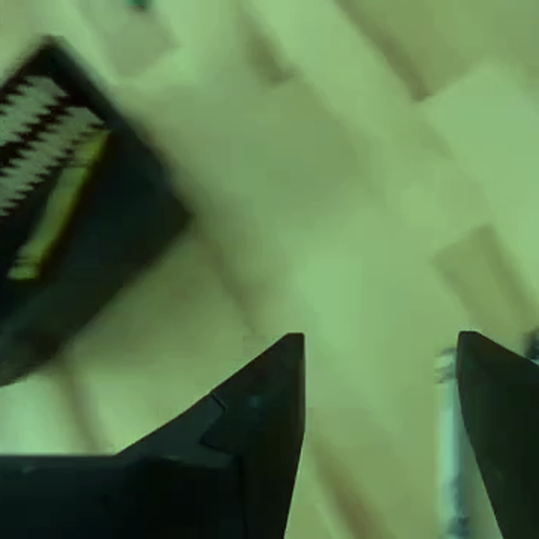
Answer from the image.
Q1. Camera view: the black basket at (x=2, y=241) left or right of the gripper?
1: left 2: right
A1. 1

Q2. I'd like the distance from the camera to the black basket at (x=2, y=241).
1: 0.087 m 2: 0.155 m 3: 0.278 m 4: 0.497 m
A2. 3

